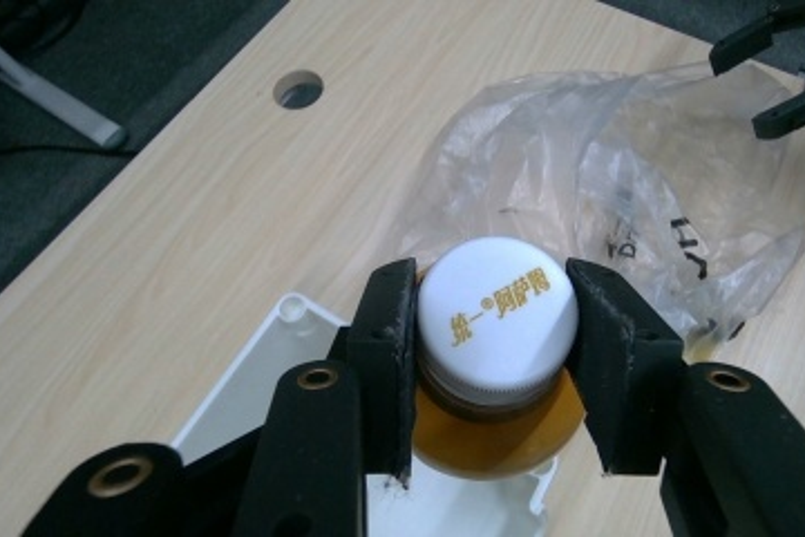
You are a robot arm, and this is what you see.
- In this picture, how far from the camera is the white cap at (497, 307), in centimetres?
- 9.0 cm or so.
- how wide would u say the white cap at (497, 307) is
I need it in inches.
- Looks like 1.1 in.
